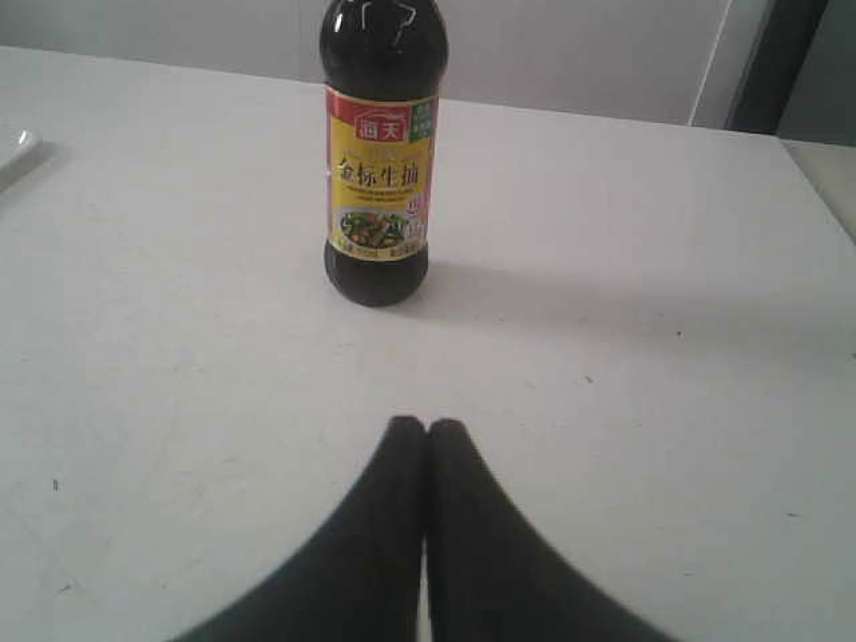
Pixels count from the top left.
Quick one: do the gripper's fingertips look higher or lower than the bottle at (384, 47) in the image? In the image, the gripper's fingertips appear lower than the bottle at (384, 47).
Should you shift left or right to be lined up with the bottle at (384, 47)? I'm going with left.
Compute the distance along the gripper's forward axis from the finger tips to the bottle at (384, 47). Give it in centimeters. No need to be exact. About 23 centimeters.
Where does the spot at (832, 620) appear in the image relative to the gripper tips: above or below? The spot at (832, 620) appears below the gripper tips in the image.
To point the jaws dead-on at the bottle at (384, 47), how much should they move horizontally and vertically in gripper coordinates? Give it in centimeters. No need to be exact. Move the gripper 2 centimeters to the left and 7 centimeters up.
